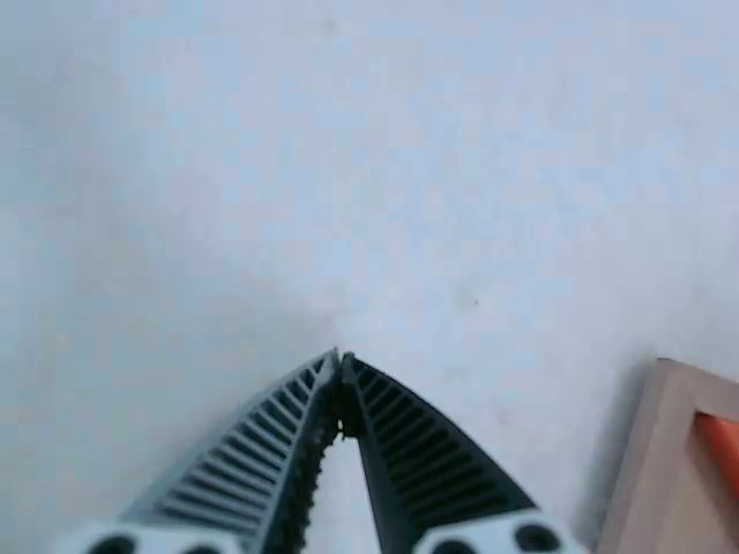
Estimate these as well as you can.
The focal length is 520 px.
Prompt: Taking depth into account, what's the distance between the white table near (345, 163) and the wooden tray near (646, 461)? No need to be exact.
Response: ~11 cm

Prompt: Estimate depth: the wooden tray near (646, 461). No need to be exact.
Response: ~13 cm

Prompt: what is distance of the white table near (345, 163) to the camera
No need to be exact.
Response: ~14 cm

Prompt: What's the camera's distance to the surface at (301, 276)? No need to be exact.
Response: ~14 cm

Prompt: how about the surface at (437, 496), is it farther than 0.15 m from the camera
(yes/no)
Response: no

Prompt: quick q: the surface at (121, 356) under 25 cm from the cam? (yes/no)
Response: yes

